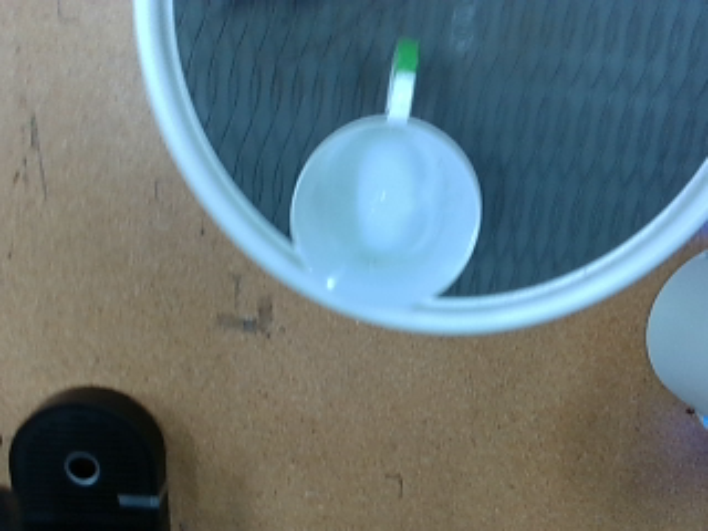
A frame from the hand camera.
**Depth-wise, how much farther is the surface at (63, 465) than the surface at (518, 275)? Tell me briefly.**
It's 20.0 cm deeper.

**So which is further, the surface at (200, 335) or the surface at (565, 251)? Tell me briefly.**
The surface at (200, 335) is further away.

**I'm trying to tell which is farther from the camera, the surface at (662, 226) or the surface at (532, 375). Tell me briefly.**
The surface at (532, 375), I'd say.

**please estimate depth for the surface at (613, 29)
Tell me briefly.**
I'd estimate 31.7 cm.

